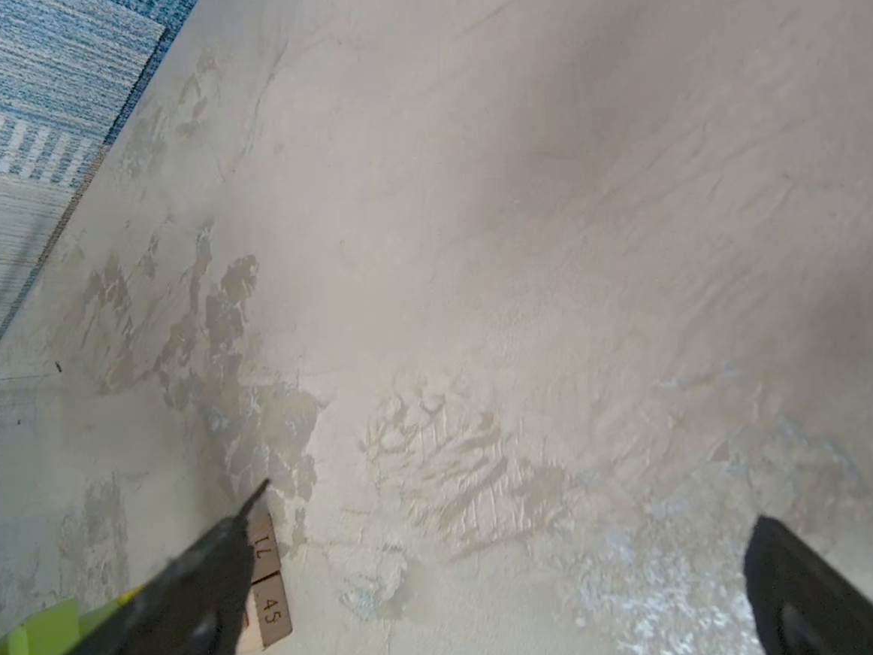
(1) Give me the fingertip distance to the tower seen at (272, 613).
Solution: around 20.1 cm
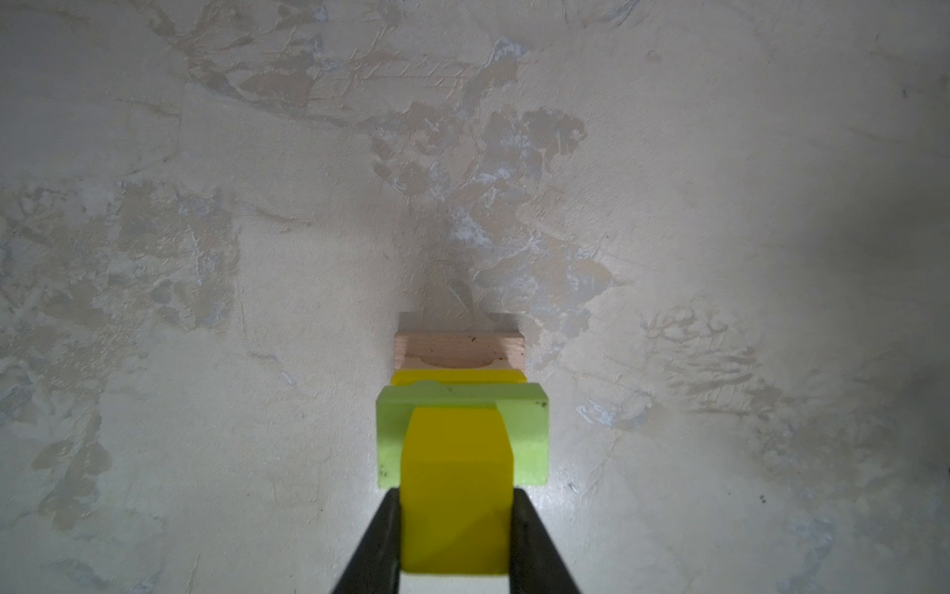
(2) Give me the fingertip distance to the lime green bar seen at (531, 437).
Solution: around 3.4 cm
